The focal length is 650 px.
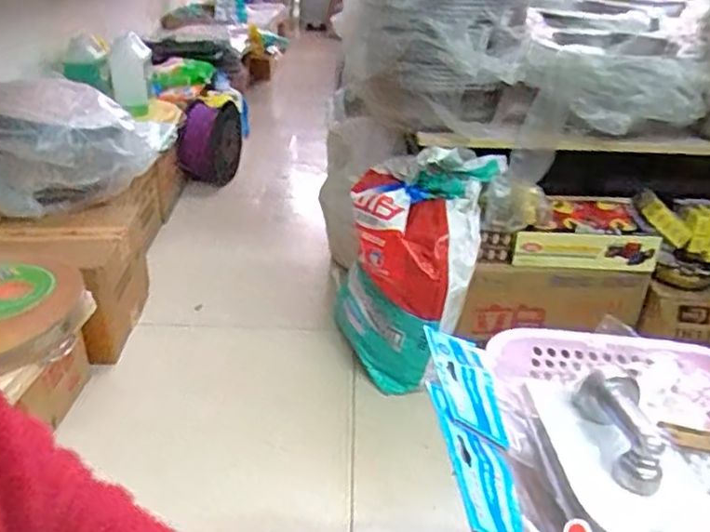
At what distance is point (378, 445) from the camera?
1.291 m

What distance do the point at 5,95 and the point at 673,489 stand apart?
59.95 inches

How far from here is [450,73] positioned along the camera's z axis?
4.164 feet

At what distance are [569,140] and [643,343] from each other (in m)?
0.887

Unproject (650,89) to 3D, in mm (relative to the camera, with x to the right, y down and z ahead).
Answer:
(606, -361, 1349)

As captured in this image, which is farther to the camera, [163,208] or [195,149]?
[195,149]

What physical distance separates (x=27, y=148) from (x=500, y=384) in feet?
4.208

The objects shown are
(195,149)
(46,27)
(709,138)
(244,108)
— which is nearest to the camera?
(709,138)

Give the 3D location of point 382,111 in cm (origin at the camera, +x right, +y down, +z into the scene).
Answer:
(5.9, -33.1, 139.9)

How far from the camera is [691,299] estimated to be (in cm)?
145.1

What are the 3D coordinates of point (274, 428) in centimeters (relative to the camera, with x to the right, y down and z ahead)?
(-16.7, 33.9, 136.4)

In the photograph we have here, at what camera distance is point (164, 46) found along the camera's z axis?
268.1 centimetres

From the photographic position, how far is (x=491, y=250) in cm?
138.5

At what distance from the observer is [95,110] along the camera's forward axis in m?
1.536

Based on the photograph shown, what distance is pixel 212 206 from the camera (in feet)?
7.137

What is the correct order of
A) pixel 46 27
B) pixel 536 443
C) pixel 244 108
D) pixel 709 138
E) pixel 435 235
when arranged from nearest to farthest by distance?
pixel 536 443 < pixel 435 235 < pixel 709 138 < pixel 46 27 < pixel 244 108

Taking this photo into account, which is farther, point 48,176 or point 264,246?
point 264,246

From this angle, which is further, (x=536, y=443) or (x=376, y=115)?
(x=376, y=115)

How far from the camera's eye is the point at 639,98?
1351 mm

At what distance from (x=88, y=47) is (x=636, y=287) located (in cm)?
170.9

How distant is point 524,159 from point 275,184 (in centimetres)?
140.8

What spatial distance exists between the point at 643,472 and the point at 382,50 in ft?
3.418

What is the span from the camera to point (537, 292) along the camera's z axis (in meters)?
1.405
